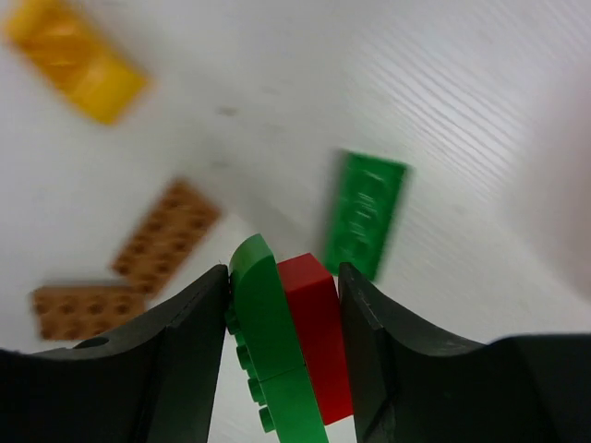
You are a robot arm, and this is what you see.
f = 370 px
1. camera to the red brick @ (319, 340) distance pls
A. 214mm
B. 131mm
B
2. Please give distance of the flat green brick @ (367, 214) from the red brick @ (319, 340).
A. 78mm
B. 171mm
C. 116mm
D. 252mm
A
3. what is distance between the point at (482, 430) and the green curved brick @ (266, 343)
A. 48mm
B. 24mm
C. 12mm
D. 96mm
D
4. Distance from camera: which is greater, the green curved brick @ (266, 343) or the flat green brick @ (367, 214)?
A. the green curved brick
B. the flat green brick
B
5. The point at (26, 222) or the point at (196, 377): which one is nearer the camera?
A. the point at (26, 222)
B. the point at (196, 377)
B
6. the depth at the point at (482, 430)?
A. 22mm
B. 126mm
C. 39mm
D. 70mm
C
